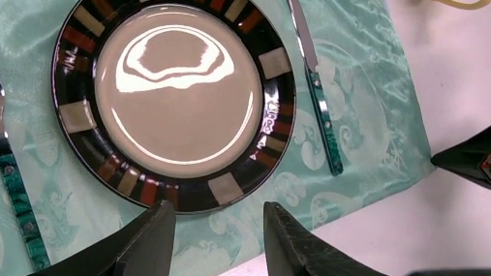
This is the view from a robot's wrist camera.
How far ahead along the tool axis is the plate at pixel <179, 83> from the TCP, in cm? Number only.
20
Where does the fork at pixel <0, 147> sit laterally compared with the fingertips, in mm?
left 173
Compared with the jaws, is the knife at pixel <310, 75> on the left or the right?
right
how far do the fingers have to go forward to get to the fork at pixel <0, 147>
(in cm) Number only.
11
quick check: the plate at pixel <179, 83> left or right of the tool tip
left
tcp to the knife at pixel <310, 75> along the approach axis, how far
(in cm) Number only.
26
